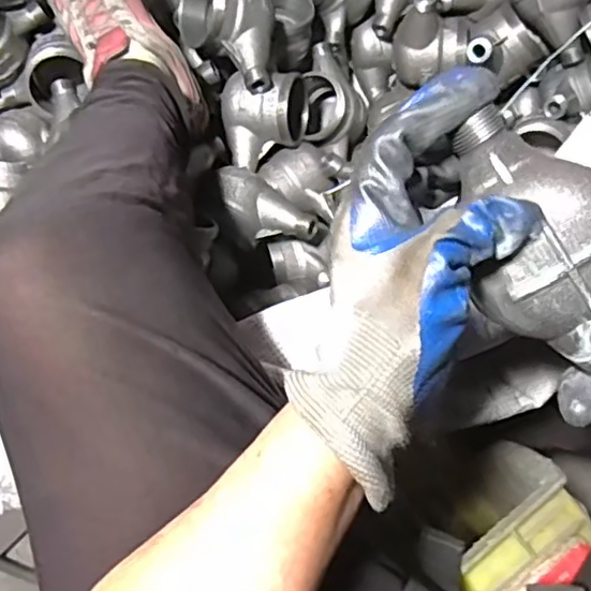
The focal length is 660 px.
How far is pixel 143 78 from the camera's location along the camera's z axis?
0.539 metres

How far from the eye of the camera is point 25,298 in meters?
0.282

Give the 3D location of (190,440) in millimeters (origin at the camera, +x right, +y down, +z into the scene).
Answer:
(-47, 65, 298)

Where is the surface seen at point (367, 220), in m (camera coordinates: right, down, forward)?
(0.030, -0.031, 0.273)

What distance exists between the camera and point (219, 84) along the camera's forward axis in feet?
2.298

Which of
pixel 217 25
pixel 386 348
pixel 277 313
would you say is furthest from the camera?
pixel 217 25

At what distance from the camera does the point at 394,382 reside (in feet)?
0.841

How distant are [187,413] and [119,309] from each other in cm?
5.6

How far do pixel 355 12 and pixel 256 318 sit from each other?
19.50 inches

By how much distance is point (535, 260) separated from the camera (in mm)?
274

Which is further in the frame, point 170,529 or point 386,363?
point 170,529

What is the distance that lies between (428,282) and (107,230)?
154 millimetres

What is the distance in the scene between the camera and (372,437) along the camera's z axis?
0.264 meters

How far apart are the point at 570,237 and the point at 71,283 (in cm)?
21.3

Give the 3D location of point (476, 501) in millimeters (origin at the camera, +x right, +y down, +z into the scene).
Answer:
(249, 282, 905)

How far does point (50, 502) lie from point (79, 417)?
50 millimetres

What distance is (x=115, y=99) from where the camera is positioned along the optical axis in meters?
0.514

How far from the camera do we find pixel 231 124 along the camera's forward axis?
700 mm

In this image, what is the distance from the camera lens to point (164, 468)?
0.954 ft

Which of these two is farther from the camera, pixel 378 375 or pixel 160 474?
pixel 160 474

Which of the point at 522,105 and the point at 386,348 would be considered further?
the point at 522,105

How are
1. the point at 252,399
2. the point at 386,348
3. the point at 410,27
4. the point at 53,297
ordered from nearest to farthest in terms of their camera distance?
the point at 386,348, the point at 53,297, the point at 252,399, the point at 410,27

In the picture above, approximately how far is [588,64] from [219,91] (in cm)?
42.2
